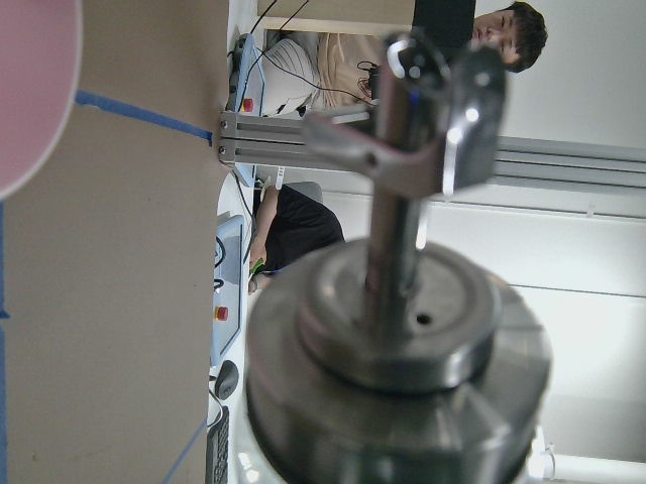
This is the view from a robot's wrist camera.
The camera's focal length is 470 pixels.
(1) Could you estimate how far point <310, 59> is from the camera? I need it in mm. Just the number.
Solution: 1577
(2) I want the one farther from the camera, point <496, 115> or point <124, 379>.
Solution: point <124, 379>
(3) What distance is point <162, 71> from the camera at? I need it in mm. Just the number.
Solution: 433
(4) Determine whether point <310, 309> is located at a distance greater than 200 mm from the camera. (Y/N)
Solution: N.
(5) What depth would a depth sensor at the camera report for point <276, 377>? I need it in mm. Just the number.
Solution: 124
